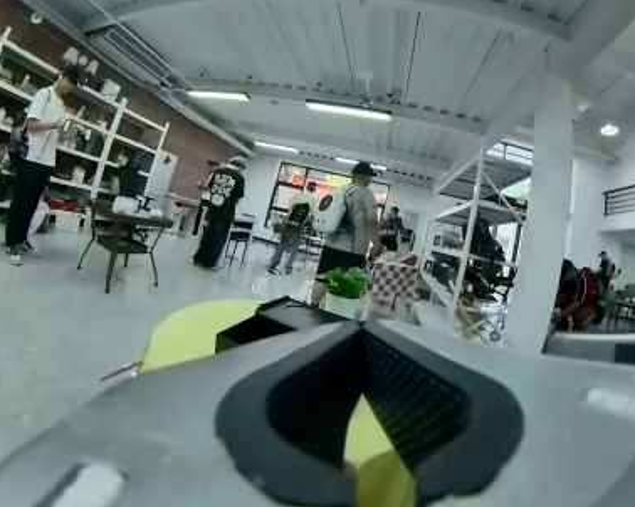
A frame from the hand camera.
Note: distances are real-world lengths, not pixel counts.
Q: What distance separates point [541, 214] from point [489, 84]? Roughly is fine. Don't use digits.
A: one hundred fifty-six centimetres
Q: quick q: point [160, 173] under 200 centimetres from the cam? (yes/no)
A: no
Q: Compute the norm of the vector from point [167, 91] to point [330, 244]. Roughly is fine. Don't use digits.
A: three hundred ninety-nine centimetres
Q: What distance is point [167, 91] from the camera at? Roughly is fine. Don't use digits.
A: three hundred fifty-three centimetres
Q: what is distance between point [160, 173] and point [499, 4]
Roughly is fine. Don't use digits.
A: five hundred eleven centimetres
